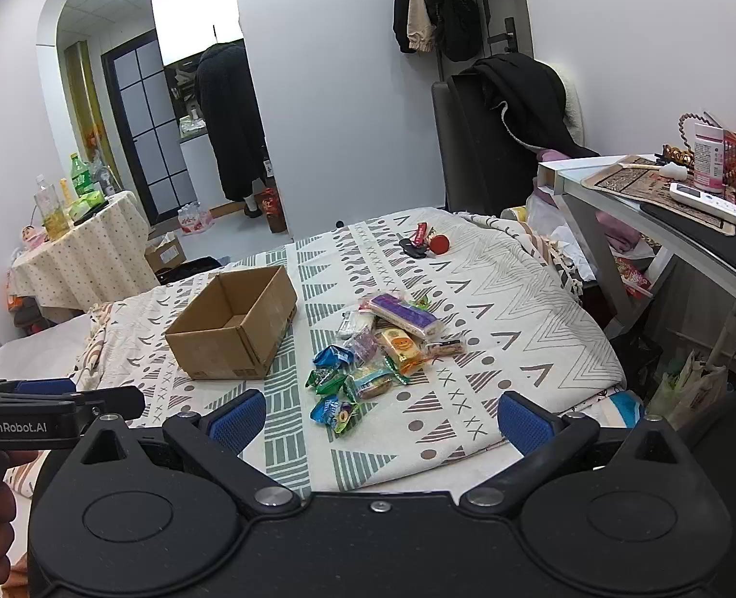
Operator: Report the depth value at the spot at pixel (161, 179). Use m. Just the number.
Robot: 3.08
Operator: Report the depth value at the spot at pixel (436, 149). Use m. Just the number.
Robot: 1.84
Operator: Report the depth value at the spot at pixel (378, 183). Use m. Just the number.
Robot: 1.90
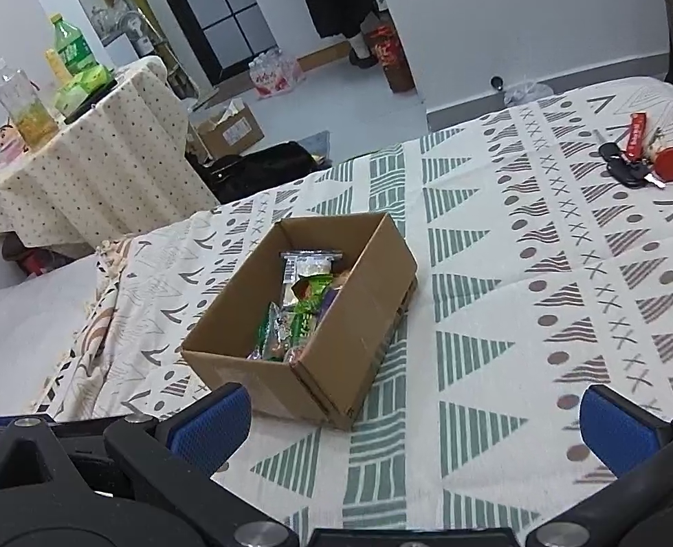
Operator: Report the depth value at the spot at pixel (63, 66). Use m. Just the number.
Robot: 1.22
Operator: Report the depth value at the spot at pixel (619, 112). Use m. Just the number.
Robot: 0.61
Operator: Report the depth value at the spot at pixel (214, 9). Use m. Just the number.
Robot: 3.18
